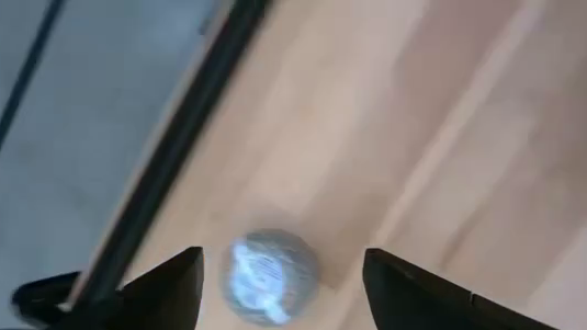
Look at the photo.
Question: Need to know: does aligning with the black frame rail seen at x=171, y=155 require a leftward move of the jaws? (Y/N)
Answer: Y.

